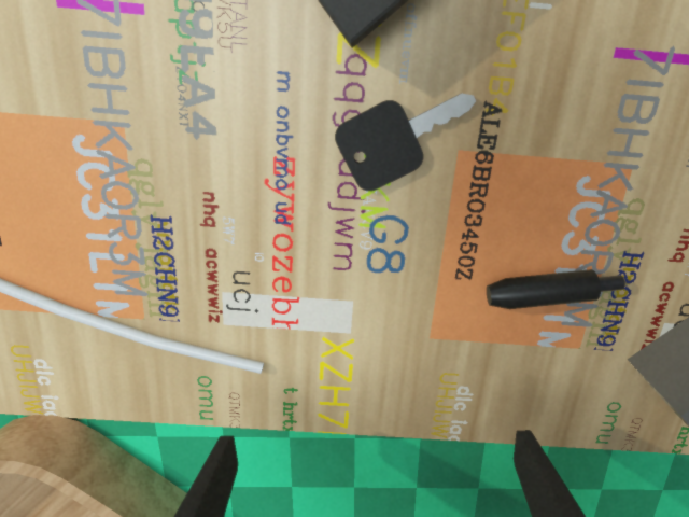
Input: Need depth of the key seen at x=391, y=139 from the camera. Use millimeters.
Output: Seen from the camera, the key seen at x=391, y=139 lies at a depth of 151 millimeters.
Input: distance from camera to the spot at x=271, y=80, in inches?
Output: The depth of the spot at x=271, y=80 is 5.9 inches.
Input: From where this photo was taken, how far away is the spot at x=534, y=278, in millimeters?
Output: Measured from the camera, the spot at x=534, y=278 is 163 millimeters away.
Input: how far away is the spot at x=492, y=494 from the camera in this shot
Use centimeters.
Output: The spot at x=492, y=494 has a depth from the camera of 21.4 centimeters.
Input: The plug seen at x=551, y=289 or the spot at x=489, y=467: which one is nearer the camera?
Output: Of the plug seen at x=551, y=289 and the spot at x=489, y=467, the lower depth value goes to the plug seen at x=551, y=289.
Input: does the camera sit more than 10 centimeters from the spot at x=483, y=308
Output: Yes.
